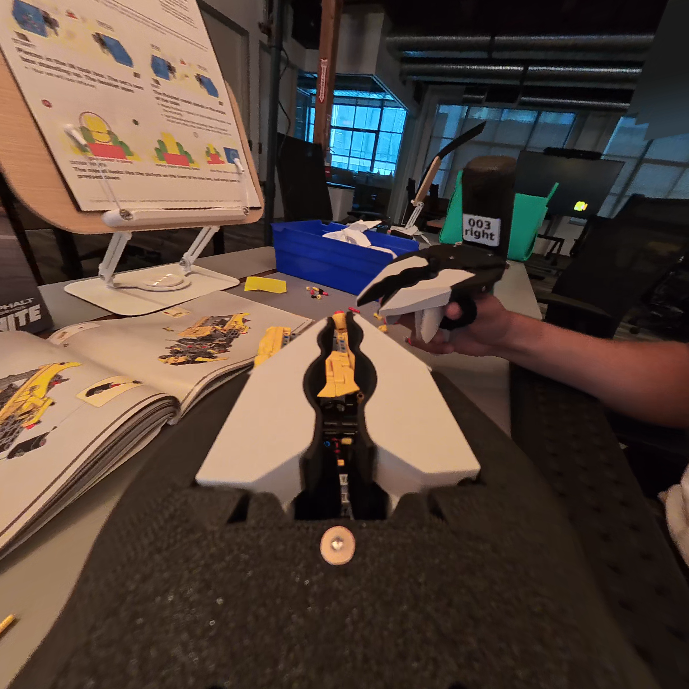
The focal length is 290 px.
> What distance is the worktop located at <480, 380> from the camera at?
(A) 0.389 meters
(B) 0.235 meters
(A)
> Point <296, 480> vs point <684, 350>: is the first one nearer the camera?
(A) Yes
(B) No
(A)
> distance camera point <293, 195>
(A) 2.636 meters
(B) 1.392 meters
(B)
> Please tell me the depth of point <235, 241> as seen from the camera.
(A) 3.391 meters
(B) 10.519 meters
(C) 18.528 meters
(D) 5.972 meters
(A)
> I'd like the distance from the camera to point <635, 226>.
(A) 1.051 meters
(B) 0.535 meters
(A)
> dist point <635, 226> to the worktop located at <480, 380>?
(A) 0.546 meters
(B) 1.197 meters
(B)
